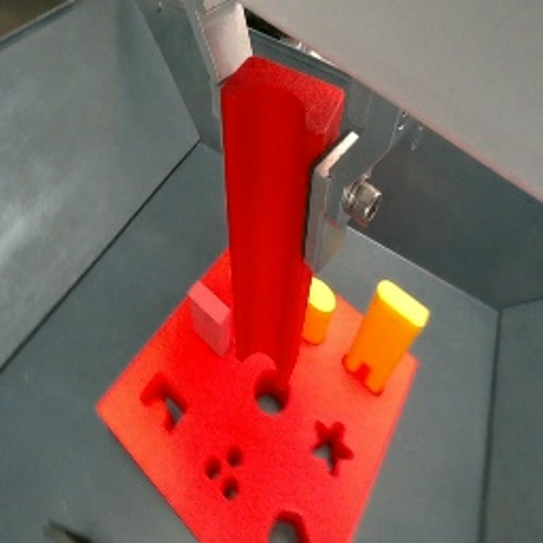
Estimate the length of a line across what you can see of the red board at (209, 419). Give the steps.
Actual size ≈ 27.3 cm
Opposite edges: (104, 419), (395, 419)
Size in pixels = 395 - 104 = 291 px
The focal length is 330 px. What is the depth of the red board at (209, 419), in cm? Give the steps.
Distance from the camera = focal length · actual size / size in pixels = 330 · 27.3 / 291 = 31.0 cm
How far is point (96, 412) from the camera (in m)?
0.350
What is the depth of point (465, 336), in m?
0.428
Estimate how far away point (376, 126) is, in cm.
10.6
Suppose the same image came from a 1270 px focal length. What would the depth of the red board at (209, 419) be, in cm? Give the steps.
Distance from the camera = focal length · actual size / size in pixels = 1270 · 27.3 / 291 = 119.1 cm
